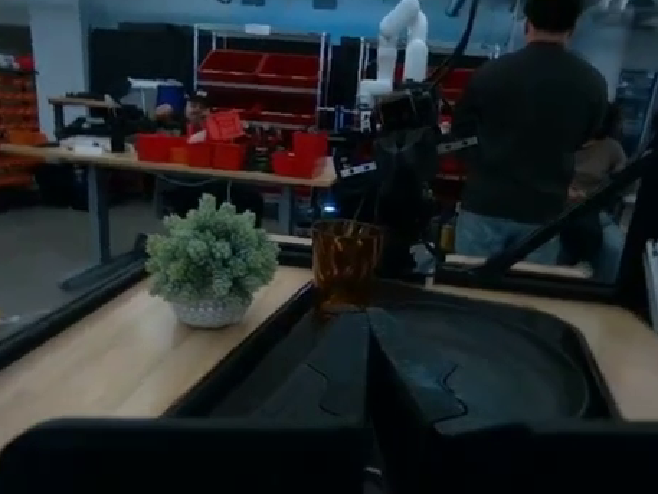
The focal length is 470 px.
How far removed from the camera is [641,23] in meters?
3.836

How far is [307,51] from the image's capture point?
374.7 centimetres

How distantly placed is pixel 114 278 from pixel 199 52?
4090 mm

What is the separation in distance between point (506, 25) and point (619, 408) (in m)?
4.393

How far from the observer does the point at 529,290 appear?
0.720 metres

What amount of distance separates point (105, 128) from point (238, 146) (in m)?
1.006

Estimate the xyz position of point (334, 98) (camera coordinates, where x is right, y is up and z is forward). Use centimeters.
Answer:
(4.5, 115.2, 363.5)

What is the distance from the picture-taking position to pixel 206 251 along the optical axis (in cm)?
48.3

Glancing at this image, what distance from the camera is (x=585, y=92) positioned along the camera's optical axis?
1.376 meters

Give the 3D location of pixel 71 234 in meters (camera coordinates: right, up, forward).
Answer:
(-1.974, 0.099, 3.554)

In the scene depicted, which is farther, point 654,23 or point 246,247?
point 654,23

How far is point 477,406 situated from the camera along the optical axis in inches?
2.43

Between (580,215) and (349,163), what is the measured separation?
0.357 m

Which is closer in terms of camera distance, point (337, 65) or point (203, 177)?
point (203, 177)

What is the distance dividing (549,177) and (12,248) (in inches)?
131.63

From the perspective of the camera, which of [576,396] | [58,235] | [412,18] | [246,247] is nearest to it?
[576,396]

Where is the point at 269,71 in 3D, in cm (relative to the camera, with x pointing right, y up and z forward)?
(-46.1, 137.2, 365.3)

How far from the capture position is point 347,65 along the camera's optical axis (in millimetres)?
3643

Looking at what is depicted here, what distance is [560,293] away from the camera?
2.349 ft

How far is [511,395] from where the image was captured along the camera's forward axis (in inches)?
17.26

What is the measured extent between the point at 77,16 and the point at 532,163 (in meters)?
4.633

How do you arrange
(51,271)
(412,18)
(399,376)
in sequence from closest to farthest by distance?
(399,376)
(412,18)
(51,271)

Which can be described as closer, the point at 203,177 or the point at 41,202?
the point at 203,177
